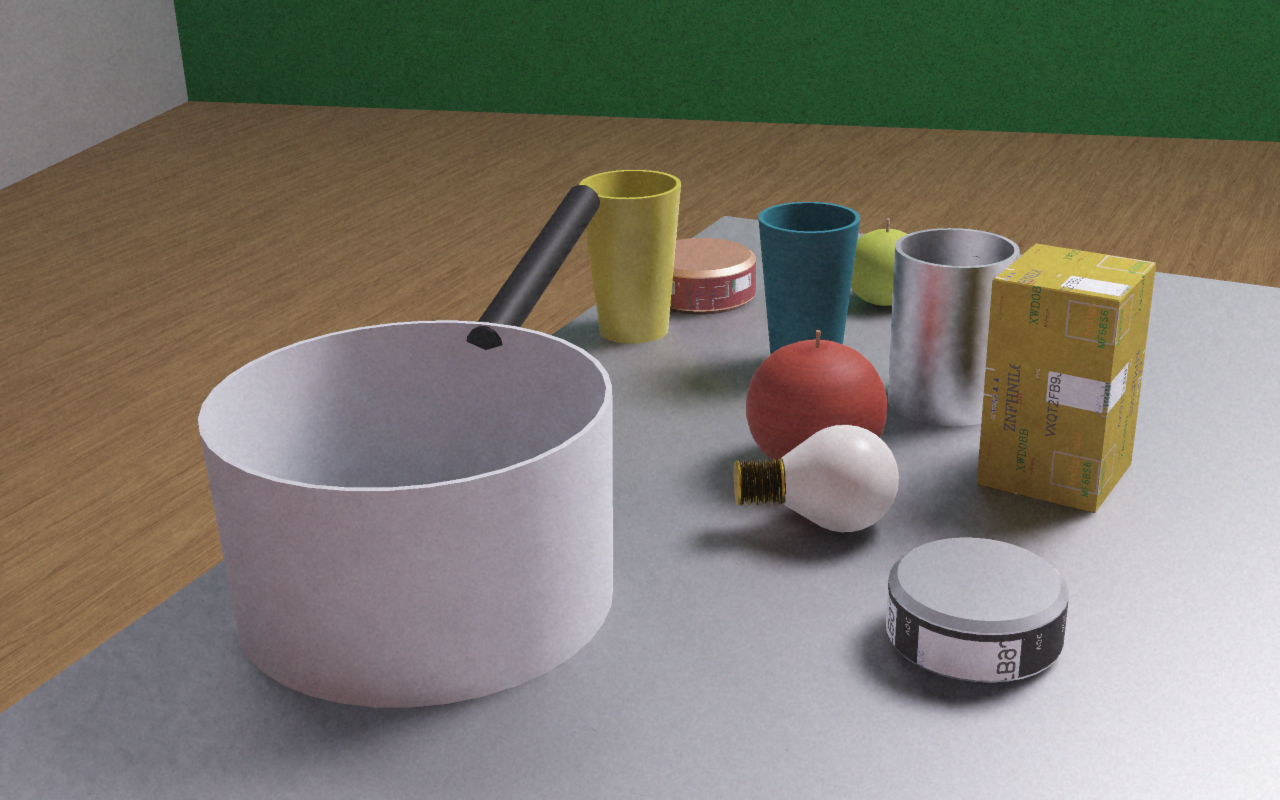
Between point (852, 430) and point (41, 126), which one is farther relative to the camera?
point (41, 126)

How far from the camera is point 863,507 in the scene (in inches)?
32.14

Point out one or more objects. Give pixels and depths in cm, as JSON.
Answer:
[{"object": "cup", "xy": [807, 270], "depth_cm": 99.8}, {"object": "can", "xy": [976, 610], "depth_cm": 70.6}]

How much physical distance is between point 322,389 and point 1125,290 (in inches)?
17.19

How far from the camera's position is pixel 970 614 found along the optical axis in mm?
703

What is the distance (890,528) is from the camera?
84.9cm

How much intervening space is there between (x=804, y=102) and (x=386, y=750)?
383.4 cm

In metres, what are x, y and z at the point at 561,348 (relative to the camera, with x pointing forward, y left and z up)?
(0.807, 0.042, 0.027)

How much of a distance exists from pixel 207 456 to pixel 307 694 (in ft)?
0.397

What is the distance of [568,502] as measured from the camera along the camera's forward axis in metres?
0.705

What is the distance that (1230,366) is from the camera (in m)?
1.042

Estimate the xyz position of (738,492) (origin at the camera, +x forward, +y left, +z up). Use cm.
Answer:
(82.8, -5.3, -5.0)

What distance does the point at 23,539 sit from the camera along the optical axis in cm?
225.1

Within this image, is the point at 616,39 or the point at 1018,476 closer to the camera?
the point at 1018,476

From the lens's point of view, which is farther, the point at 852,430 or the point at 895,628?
the point at 852,430

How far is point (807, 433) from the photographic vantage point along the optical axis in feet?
2.848

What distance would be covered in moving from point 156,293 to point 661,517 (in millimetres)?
2566

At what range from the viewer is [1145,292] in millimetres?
851
